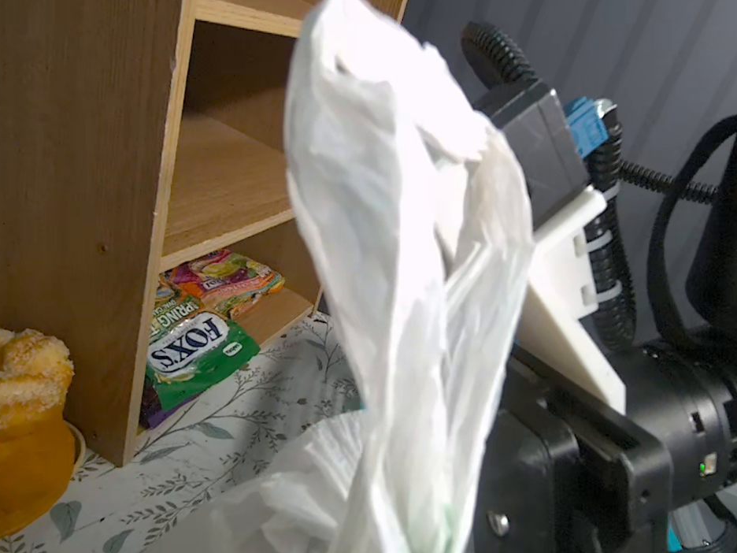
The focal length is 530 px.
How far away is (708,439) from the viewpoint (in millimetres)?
159

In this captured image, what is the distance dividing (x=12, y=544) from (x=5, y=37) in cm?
29.5

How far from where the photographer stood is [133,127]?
0.333 metres

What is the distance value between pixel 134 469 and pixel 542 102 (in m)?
0.421

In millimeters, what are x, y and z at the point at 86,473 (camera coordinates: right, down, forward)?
(-212, 142, 418)

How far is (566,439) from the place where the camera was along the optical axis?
134mm

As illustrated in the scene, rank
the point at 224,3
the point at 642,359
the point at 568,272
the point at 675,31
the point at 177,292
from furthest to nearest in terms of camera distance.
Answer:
the point at 675,31
the point at 177,292
the point at 224,3
the point at 642,359
the point at 568,272

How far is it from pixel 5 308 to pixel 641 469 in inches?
17.70

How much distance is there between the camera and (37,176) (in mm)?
372

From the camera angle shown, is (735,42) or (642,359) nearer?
(642,359)

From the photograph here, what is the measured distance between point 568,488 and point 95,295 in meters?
0.348

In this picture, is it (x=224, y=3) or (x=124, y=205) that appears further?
(x=124, y=205)

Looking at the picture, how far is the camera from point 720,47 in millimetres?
560

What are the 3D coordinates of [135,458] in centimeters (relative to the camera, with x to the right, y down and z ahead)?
(-18.5, 14.0, 44.2)

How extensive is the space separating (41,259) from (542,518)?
381 mm

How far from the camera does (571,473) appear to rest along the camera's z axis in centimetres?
13.4

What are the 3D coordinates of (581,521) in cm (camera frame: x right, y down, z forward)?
(5.8, 6.3, 13.4)

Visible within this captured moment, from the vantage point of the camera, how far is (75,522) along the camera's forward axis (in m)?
0.382

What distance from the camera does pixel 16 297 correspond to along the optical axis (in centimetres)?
41.5

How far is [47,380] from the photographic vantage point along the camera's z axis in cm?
36.1

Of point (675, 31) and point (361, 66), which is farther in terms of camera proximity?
point (675, 31)

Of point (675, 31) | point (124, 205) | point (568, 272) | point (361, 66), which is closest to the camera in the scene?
point (361, 66)

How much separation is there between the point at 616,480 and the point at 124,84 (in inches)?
12.59
